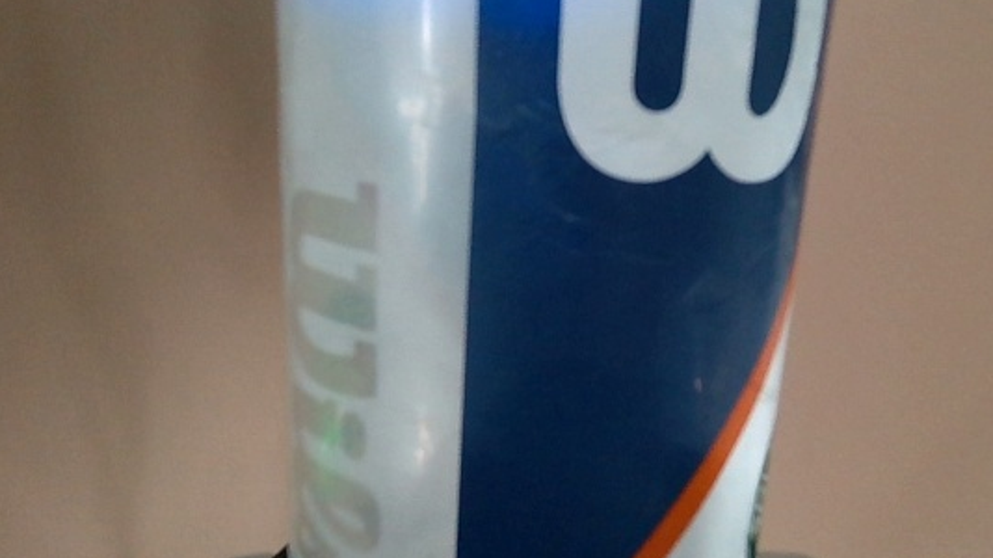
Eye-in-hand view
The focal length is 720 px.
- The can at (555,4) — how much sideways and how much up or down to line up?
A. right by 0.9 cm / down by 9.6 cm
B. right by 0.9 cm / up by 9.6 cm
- B. right by 0.9 cm / up by 9.6 cm
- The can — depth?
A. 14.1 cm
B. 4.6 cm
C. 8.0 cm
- C. 8.0 cm
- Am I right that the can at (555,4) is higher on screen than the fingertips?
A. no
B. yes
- B. yes
